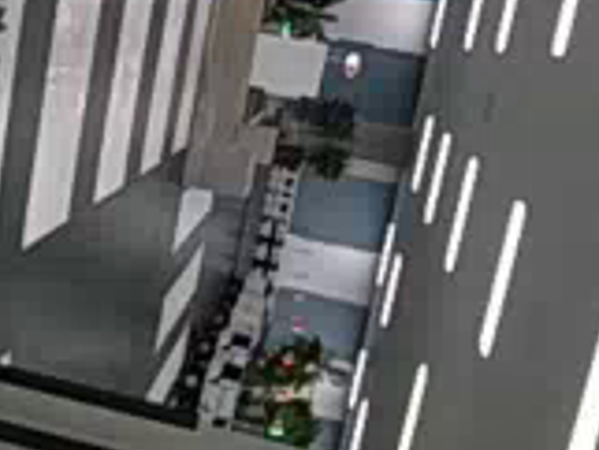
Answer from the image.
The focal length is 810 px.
larger camera distance pixel (414, 221) or pixel (124, 39): pixel (414, 221)
true distance pixel (1, 191) to pixel (124, 39): 1.4 m
pixel (39, 117) depth estimate: 3.1 m
shallower of pixel (411, 295) and pixel (1, 191): pixel (1, 191)
lens-to-pixel (146, 303) distance: 6.3 m
pixel (422, 191) distance to camera: 12.4 m
